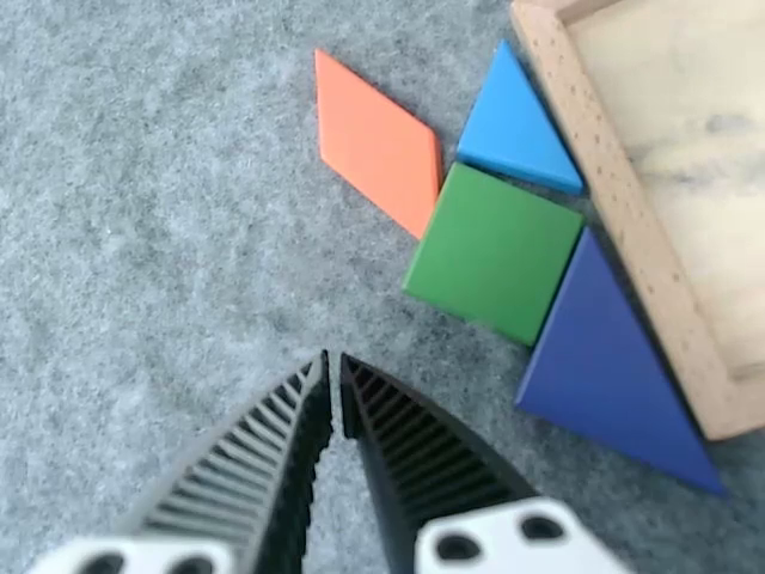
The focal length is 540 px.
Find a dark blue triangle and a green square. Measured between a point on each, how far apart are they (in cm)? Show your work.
Dark blue triangle: pixel (610, 360), depth ≈ 11.5 cm
Green square: pixel (499, 251), depth ≈ 12.1 cm
Offset in the image plane ≈ 3.2 cm
Depth offset = 12.1 - 11.5 = 0.6 cm
Straight-line distance = sqrt(offset in the image plane^2 + depth offset^2) = sqrt(3.2^2 + 0.6^2) = 3.3 cm
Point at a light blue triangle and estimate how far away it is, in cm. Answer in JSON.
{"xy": [516, 126], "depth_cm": 12.5}
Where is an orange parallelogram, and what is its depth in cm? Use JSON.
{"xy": [377, 142], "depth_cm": 13.0}
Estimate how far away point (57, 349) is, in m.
0.15
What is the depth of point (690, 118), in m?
0.13
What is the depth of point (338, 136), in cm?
13.3
